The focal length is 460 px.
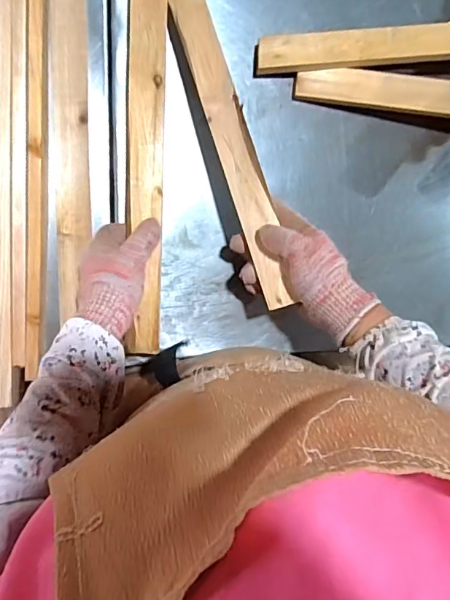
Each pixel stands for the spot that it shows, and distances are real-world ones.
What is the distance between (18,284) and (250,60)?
1.265 feet

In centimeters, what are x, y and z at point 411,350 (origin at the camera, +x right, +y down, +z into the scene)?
(16.7, 4.4, 43.0)

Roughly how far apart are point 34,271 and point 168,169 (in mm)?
198

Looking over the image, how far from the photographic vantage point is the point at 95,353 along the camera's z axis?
16.53 inches

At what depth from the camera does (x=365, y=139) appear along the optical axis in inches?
23.29

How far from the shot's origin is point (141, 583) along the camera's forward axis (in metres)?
0.18

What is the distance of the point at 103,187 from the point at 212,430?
0.38 meters

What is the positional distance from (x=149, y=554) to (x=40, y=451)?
21.3 cm

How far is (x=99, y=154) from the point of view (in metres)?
0.53

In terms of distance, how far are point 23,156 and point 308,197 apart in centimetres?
34.6

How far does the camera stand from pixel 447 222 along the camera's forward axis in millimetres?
632

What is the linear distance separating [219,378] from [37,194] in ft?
1.02

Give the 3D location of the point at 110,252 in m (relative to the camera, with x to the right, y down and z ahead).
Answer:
(-0.119, -0.050, 0.464)

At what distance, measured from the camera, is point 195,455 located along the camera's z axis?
0.752ft

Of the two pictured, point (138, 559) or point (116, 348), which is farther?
point (116, 348)

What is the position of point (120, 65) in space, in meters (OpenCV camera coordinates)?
(-0.123, -0.277, 0.517)

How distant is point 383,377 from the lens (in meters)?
0.44

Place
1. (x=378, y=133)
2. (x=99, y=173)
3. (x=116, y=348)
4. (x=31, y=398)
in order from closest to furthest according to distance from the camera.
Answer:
(x=31, y=398)
(x=116, y=348)
(x=99, y=173)
(x=378, y=133)

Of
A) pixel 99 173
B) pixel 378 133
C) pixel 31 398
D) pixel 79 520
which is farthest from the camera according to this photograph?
pixel 378 133

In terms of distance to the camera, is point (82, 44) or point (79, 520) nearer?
point (79, 520)

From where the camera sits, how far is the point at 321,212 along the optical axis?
1.960 ft

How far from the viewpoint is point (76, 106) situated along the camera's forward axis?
1.642 ft

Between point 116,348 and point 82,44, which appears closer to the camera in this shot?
point 116,348
